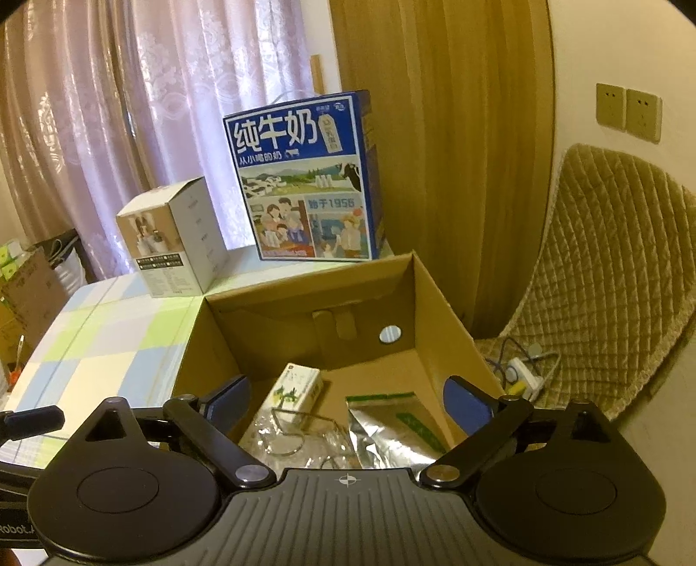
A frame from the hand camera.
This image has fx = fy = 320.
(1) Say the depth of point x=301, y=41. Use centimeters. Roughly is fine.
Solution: 98cm
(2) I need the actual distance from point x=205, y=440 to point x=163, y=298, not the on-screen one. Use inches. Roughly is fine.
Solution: 22in
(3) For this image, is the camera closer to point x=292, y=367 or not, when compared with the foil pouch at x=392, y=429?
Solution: Nope
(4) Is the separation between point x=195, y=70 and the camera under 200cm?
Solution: Yep
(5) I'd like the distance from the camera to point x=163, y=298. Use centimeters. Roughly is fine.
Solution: 54cm
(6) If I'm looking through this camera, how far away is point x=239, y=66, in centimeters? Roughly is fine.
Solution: 97cm
